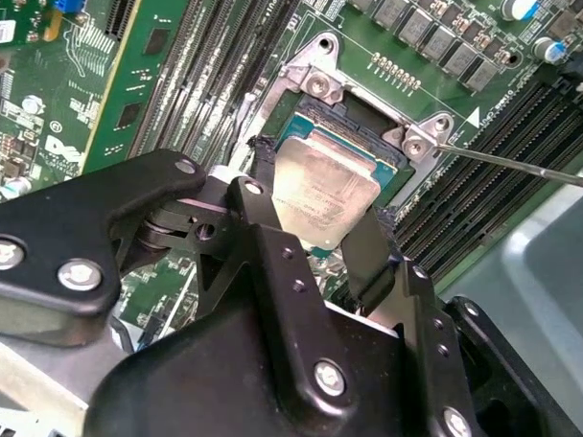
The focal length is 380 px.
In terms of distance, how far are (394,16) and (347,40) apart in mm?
18

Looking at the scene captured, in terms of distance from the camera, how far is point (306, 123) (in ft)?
0.462

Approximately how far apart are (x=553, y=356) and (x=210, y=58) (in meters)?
0.167

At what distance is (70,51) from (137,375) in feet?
0.470

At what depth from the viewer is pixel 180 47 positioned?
14.0 centimetres

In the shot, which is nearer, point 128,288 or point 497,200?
point 497,200

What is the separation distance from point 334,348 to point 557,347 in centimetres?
11.5

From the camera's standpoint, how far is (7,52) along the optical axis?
4.86 inches

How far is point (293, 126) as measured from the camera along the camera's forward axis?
14.1cm

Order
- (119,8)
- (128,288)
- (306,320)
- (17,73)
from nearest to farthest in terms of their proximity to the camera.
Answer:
(306,320) → (119,8) → (17,73) → (128,288)

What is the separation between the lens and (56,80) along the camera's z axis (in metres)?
0.153

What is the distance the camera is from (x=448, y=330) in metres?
0.094

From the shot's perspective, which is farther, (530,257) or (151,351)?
(530,257)

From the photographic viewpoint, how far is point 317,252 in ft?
0.548

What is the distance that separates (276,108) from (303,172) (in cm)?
3.1

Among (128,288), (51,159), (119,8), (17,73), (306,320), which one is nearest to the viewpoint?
(306,320)

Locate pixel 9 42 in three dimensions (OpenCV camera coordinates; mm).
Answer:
(-89, -56, 118)

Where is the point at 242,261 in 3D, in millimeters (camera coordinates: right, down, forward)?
(-12, 10, 90)

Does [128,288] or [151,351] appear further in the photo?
[128,288]

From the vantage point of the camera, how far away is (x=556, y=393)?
130mm

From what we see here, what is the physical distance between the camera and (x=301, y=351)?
0.063 m

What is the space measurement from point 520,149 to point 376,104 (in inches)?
2.49

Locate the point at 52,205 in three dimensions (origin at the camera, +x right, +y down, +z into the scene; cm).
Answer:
(-4.5, -0.2, 7.0)
